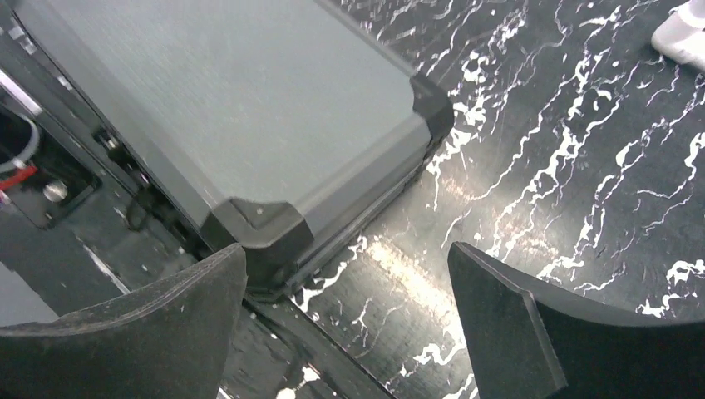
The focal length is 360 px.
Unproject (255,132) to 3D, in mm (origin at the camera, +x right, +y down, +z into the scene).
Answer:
(-66, -48, 244)

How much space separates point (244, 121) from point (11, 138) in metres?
0.27

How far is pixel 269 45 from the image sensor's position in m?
0.28

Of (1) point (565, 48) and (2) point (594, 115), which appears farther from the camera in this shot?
(1) point (565, 48)

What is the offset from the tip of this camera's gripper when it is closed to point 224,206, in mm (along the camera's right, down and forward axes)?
(-69, -16, 66)

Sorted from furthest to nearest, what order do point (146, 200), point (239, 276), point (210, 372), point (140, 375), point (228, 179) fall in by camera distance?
point (146, 200) → point (228, 179) → point (239, 276) → point (210, 372) → point (140, 375)

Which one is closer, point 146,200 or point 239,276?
point 239,276

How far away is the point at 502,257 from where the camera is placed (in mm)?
346

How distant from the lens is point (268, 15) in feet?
0.98

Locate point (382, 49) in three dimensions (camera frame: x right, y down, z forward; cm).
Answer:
(2.4, -12.9, 30.1)

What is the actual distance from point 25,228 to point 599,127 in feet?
1.98

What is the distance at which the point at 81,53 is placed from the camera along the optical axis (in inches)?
9.94

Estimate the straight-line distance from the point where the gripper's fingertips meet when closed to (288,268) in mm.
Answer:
89

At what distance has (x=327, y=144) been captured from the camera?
25.0 centimetres

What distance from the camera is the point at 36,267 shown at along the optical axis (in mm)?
337

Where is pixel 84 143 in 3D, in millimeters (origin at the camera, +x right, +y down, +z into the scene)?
(-292, -65, 387)

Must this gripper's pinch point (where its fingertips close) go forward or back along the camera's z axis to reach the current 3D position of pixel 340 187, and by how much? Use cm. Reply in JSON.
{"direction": "forward", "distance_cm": 8.3}

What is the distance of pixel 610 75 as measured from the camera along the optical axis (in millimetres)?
416

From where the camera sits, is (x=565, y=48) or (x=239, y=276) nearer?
(x=239, y=276)

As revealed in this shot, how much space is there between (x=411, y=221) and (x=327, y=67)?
164 mm

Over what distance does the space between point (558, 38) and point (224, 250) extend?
1.556 feet

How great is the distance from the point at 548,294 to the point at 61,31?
34.1 cm

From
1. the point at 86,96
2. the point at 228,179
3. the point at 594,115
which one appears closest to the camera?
the point at 228,179

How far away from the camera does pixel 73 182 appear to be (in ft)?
1.19

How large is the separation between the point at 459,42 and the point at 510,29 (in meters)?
0.07

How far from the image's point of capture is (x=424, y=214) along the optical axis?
0.36 meters

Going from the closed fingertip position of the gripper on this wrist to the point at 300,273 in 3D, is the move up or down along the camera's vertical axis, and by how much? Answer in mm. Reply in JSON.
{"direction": "down", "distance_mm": 36}
